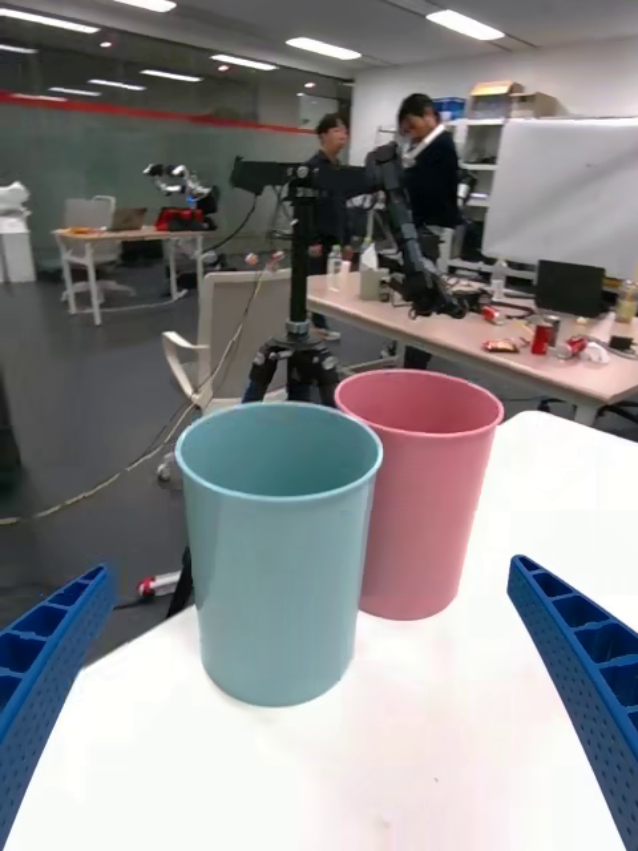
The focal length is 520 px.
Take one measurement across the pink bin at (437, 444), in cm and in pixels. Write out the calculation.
Actual span ~ 25.9 cm
Edges: (415, 371), (443, 608)
Span in pixels = sqrt((443 - 415)**2 + (608 - 371)**2) = 239 px
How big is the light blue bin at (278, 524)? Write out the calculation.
Actual span ~ 26.7 cm
Edges: (279, 403), (279, 705)
Span in pixels = 705 - 403 = 302 px
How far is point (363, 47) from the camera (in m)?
6.599
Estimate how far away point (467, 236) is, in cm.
720.4
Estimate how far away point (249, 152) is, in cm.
749.2
